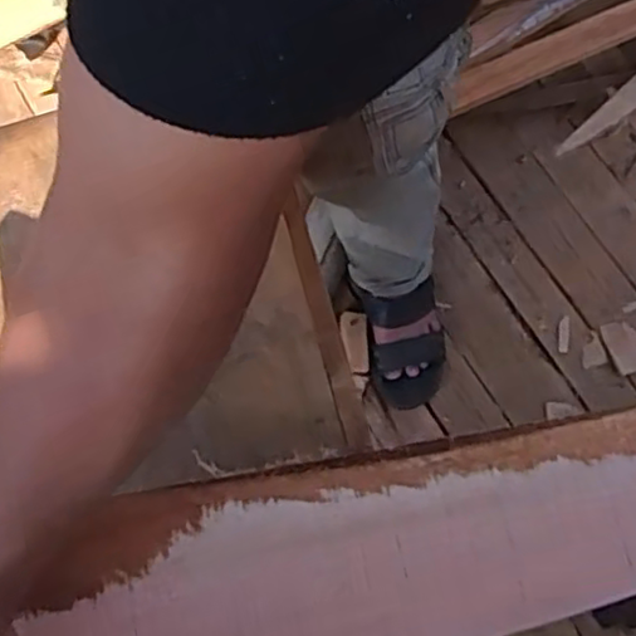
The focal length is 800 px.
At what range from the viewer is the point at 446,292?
119.8 cm

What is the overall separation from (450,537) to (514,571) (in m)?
0.049

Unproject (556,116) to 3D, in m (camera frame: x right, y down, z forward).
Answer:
(0.377, -0.320, 1.259)

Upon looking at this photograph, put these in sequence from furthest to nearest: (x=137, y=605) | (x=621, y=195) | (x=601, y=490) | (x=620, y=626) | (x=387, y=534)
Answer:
1. (x=621, y=195)
2. (x=620, y=626)
3. (x=601, y=490)
4. (x=387, y=534)
5. (x=137, y=605)

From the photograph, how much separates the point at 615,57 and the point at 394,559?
1048 millimetres

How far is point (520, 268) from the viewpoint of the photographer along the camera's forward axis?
1.216 metres

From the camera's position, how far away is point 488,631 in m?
0.502

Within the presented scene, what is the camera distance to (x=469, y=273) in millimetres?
1210

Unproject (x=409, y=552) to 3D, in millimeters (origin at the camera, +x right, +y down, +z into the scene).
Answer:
(55, 142, 497)

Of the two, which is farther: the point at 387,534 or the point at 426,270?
the point at 426,270

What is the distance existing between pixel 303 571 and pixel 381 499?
6.6cm

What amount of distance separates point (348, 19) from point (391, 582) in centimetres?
38.8

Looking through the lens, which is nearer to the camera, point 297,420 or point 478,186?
point 297,420

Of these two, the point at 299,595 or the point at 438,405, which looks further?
the point at 438,405

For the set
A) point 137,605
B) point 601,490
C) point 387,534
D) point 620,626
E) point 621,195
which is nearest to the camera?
point 137,605

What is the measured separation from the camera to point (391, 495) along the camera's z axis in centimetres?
50.2

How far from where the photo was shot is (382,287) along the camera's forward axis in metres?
1.137

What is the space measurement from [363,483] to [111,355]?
28.1 cm

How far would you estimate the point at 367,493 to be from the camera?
19.52 inches

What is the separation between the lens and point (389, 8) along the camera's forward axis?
170 millimetres

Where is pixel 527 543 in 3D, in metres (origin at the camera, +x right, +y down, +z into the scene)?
(0.135, 0.145, 0.530)

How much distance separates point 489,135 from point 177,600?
3.260ft

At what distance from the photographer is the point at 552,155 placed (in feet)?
4.081
